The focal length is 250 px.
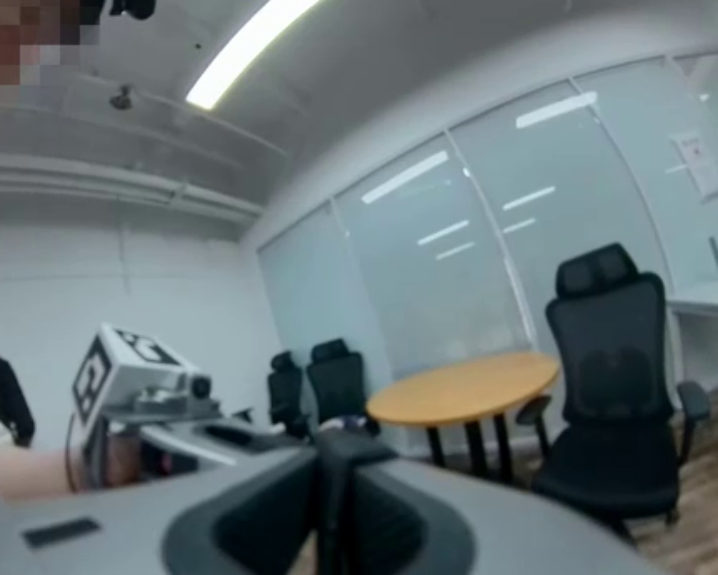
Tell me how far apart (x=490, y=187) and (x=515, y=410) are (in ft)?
4.904

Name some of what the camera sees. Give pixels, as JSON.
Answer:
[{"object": "thin black strap", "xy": [330, 560]}]

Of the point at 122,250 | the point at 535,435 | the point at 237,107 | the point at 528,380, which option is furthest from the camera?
the point at 237,107

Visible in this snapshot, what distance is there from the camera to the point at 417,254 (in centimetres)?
184.5

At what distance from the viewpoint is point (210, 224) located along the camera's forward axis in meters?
2.555

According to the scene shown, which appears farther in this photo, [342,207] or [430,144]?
[342,207]

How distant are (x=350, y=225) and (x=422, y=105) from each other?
1149 millimetres

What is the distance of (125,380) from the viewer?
0.356 ft

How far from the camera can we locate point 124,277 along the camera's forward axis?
159.6 centimetres

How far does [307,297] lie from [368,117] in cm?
170.8

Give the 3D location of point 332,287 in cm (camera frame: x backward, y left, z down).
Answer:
(-216.7, 22.7, -0.3)

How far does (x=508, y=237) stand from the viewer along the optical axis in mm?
1579

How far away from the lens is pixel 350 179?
83.81 inches

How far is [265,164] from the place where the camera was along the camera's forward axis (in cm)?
267.3

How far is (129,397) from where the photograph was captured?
110 mm

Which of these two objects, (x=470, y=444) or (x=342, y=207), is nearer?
(x=470, y=444)

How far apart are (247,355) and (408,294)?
5.383 feet

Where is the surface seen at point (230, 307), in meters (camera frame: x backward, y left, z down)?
(-2.338, 1.295, 0.176)
